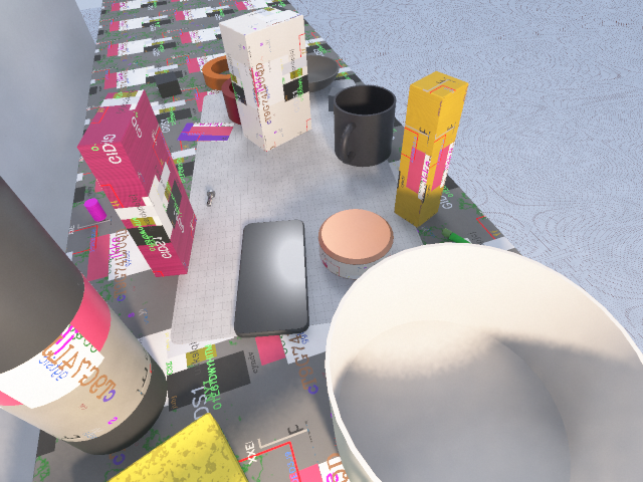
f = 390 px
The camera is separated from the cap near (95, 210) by 0.506 m.
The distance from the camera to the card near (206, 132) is 0.653 m.
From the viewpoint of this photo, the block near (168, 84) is 0.730 m away.
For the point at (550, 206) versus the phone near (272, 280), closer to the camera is the phone near (272, 280).
